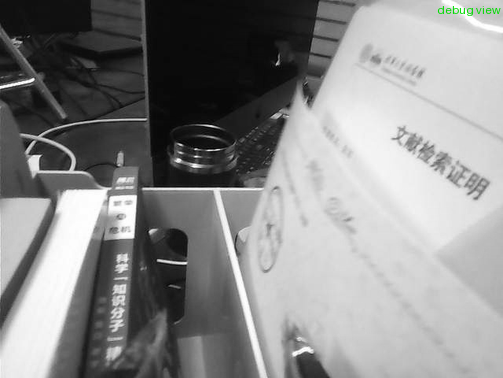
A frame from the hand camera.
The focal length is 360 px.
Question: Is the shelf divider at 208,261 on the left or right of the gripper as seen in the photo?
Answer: The lateral correction needed for the shelf divider at 208,261 is to the left.

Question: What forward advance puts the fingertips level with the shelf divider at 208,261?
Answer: Moving straight along its axis, the tool tip reaches the level of the shelf divider at 208,261 after 16.3 cm.

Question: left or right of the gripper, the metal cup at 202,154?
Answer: Relative to the gripper, the metal cup at 202,154 is on the left.

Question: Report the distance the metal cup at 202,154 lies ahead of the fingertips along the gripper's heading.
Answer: The forward offset of the metal cup at 202,154 from the gripper's fingertips along the gripper's pointing direction is 29.1 cm.

